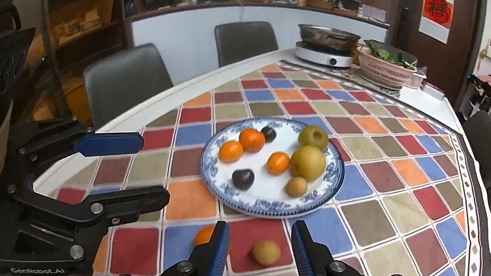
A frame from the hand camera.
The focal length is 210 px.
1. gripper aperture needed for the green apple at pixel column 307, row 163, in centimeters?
Looks like 4.8 cm.
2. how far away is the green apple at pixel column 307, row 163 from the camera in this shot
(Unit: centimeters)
Somewhere near 27.1 cm.
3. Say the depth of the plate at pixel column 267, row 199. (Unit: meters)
That's 0.268 m.
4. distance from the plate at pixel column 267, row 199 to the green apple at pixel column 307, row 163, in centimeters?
Around 6.9 cm, point to point.
